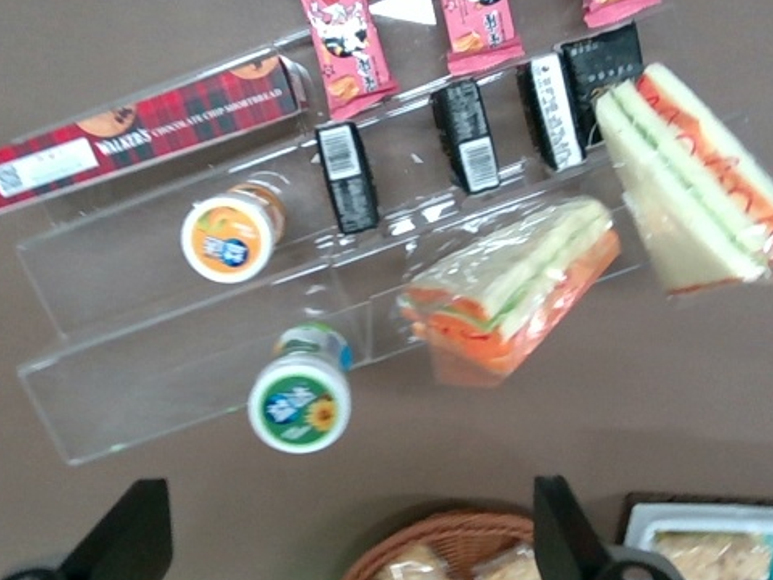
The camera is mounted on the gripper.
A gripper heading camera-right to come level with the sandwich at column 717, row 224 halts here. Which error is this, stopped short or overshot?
Stopped short

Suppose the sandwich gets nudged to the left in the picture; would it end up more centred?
Yes

